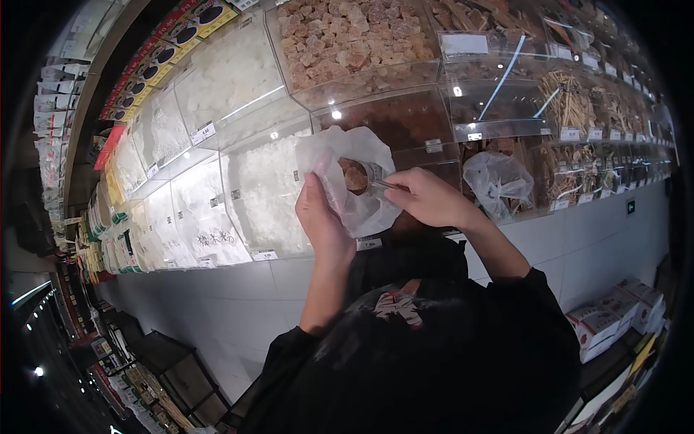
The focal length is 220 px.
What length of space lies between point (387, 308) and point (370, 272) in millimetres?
173

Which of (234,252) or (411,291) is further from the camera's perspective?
(234,252)

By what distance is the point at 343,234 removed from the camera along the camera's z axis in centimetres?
28.3

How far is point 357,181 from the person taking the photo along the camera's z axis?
37.8 cm

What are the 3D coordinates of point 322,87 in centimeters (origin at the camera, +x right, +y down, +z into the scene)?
(-4.8, -29.9, 43.0)

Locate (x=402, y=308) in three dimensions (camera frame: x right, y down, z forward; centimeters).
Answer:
(8.6, 12.9, 31.0)

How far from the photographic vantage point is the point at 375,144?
14.14 inches

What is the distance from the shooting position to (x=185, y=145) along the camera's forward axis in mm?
578

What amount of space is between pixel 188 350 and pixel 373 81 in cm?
376.2

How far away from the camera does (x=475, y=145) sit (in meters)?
0.591

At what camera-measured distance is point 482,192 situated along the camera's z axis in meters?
0.508

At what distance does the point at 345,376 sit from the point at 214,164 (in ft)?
2.382

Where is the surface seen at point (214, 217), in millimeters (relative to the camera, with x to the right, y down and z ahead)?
(-472, -17, 714)

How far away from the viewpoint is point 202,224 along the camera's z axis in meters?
0.738

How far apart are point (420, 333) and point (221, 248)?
732mm

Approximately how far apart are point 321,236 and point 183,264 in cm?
90.1

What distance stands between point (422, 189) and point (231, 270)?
2.053 m

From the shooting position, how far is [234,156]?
2.237ft

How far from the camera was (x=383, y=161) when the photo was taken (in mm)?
355
